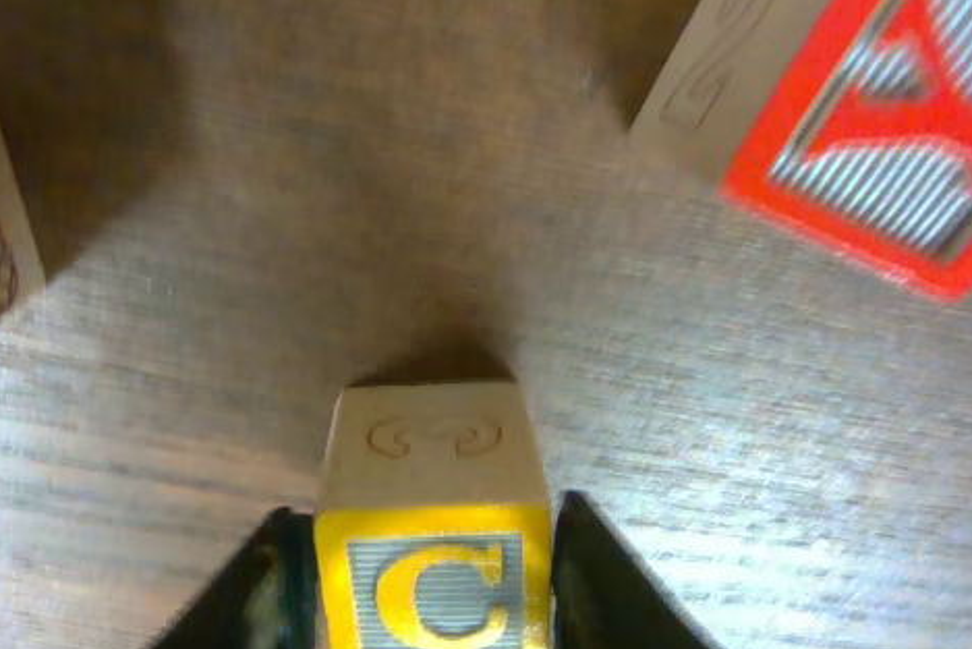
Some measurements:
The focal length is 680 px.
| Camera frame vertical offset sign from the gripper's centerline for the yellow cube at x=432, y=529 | up |
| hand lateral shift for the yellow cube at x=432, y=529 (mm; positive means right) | 4 |
